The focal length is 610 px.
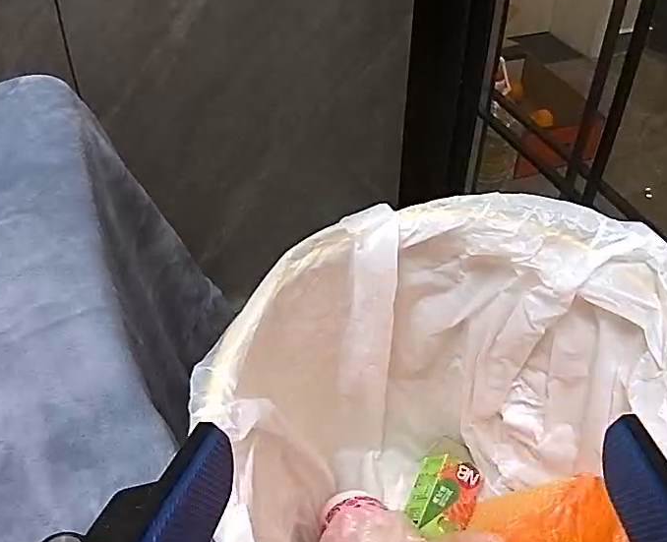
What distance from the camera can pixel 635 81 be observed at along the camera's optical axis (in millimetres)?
601

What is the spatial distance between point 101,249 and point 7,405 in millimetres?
103

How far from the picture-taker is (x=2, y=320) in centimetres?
27.1

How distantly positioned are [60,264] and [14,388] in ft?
0.248

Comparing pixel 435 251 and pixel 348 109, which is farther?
pixel 348 109

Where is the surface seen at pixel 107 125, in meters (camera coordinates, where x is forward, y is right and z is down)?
(0.779, -0.316, -0.197)

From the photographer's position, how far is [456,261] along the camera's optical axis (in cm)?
33.0

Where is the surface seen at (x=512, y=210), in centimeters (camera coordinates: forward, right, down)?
(30.7, 9.3, -3.2)

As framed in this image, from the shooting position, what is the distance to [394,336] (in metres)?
0.368

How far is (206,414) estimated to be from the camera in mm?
242

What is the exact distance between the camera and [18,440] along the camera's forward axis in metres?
0.228

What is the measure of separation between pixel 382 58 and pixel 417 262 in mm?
669

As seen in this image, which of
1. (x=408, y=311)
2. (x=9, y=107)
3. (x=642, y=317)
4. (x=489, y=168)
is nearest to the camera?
(x=642, y=317)

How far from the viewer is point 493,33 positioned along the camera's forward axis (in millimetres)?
792

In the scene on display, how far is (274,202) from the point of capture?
101.8cm

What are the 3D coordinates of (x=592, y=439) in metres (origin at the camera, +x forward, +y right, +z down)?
(0.344, 0.160, 0.107)

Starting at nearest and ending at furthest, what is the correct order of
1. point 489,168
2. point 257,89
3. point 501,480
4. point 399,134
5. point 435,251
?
point 435,251 → point 501,480 → point 257,89 → point 489,168 → point 399,134

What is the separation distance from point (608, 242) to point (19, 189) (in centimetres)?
34.2

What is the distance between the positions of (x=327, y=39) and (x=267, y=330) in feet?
2.199

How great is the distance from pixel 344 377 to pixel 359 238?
0.348ft

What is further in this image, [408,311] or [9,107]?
[9,107]

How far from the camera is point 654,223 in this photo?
65.3 centimetres
